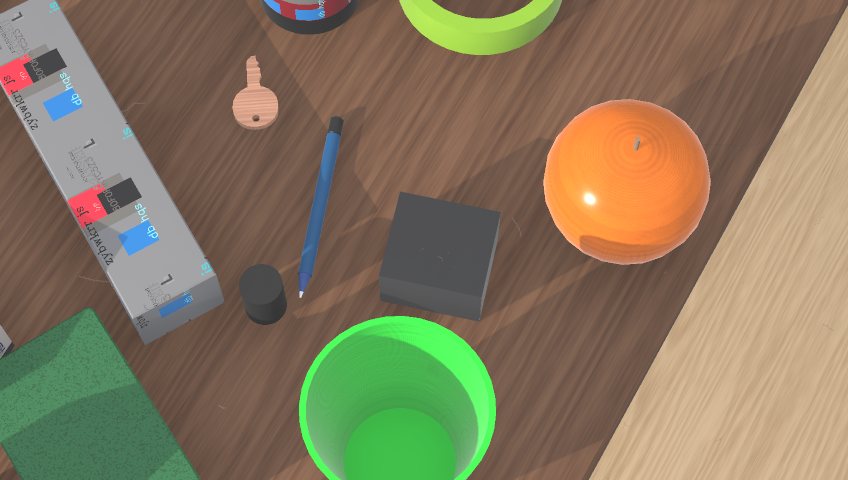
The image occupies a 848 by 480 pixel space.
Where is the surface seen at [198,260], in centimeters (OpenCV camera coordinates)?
(-11.0, 1.0, 80.4)

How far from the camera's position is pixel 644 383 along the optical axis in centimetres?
177.4

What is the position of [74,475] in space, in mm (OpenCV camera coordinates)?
(-163, 109, 765)

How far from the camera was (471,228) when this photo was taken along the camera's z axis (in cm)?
81.7

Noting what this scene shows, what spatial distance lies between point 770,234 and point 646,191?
1095 mm

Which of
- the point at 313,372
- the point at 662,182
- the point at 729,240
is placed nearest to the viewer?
the point at 313,372

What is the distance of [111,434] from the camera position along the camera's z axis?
2.534ft

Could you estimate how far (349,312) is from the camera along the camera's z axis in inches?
32.93

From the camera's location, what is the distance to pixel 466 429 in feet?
2.535

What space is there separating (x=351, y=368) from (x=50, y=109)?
215mm

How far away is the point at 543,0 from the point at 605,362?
0.199 metres

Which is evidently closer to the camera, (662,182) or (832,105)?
(662,182)

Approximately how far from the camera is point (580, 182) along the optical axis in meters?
0.792

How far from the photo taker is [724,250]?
6.019 feet

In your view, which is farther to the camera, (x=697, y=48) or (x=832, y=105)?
(x=832, y=105)

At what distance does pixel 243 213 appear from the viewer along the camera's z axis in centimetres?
85.8

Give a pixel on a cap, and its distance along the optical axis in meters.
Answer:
(263, 294), 0.809 meters

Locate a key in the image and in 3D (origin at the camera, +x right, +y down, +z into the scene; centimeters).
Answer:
(255, 101), at (-9.0, -7.4, 87.9)

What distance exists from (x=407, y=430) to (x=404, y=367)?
4.8 cm
